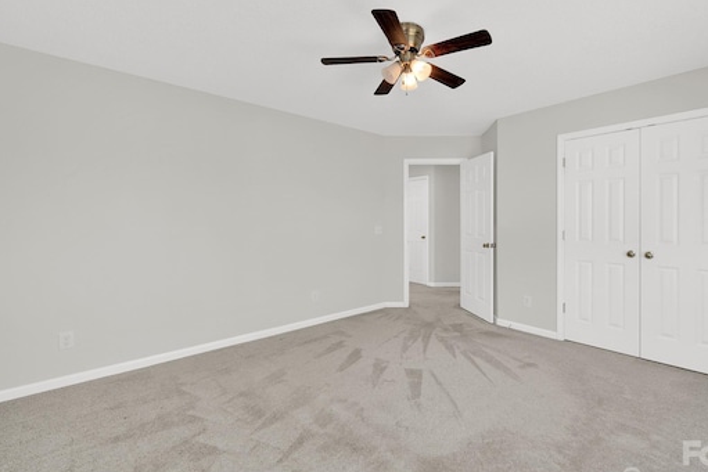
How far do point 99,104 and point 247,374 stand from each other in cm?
248

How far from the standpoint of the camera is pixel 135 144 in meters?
3.03

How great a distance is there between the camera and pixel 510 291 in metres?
3.86

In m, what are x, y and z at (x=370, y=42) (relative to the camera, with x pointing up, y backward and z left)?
(1.34, -2.28, -0.13)

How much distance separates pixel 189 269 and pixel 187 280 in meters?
0.10

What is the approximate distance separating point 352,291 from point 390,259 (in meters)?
0.75

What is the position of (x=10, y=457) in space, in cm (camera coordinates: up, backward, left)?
(-116, -197, 178)

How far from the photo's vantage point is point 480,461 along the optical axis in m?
1.72

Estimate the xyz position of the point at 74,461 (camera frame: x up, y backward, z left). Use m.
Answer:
(-1.16, -1.91, 1.42)

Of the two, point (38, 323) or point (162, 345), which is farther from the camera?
point (162, 345)

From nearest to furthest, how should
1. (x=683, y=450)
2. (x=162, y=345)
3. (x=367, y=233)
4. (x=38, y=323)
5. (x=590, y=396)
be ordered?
1. (x=683, y=450)
2. (x=590, y=396)
3. (x=38, y=323)
4. (x=162, y=345)
5. (x=367, y=233)

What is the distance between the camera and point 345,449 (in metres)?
1.86

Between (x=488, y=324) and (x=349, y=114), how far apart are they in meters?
3.03

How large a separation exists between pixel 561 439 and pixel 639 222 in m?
2.19

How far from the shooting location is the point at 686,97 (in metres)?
2.55

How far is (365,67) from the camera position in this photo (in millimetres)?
2675

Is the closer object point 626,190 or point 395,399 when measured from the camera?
point 395,399

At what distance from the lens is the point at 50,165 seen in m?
2.71

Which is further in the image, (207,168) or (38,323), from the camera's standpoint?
(207,168)

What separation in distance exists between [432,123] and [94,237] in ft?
11.8

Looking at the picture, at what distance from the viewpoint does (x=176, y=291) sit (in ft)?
10.7

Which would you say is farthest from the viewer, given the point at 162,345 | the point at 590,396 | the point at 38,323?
the point at 162,345

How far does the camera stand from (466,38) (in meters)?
1.72
